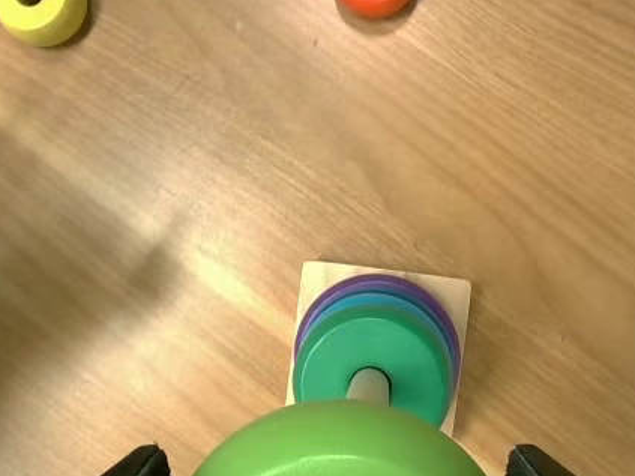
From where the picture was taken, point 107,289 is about 32 centimetres away.
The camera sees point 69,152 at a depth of 33 centimetres.
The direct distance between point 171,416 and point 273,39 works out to 21 centimetres.
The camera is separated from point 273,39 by 32 centimetres.
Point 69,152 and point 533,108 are 25 centimetres apart.
